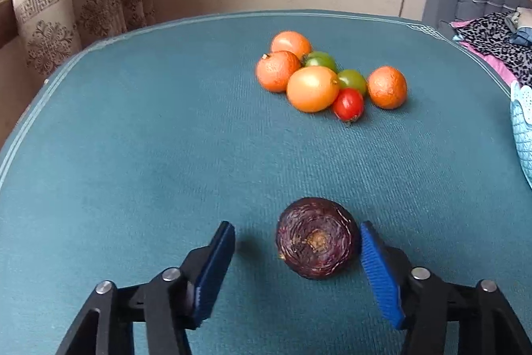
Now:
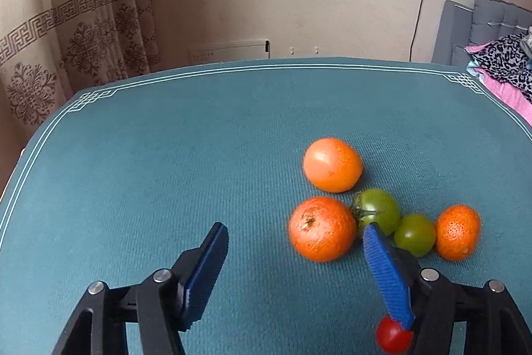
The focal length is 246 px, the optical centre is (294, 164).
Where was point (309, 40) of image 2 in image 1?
hidden
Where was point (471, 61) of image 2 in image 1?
[456, 35]
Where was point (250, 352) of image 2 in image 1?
[226, 148]
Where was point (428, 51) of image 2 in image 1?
hidden
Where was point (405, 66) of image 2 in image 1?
[373, 17]
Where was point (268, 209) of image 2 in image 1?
[250, 77]
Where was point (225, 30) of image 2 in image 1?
[219, 4]
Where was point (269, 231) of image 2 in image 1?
[249, 86]
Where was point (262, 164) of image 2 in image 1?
[247, 59]
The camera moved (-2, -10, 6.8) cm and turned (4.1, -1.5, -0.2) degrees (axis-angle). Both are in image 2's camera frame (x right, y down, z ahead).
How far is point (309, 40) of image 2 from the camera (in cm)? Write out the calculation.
Same point in image 1: hidden, so can't triangulate
Depth by eye ~ 123.4 cm
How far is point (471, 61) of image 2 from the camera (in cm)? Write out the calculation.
Same point in image 1: (456, 35)
Lens distortion: too large to triangulate
Depth by eye ~ 112.5 cm
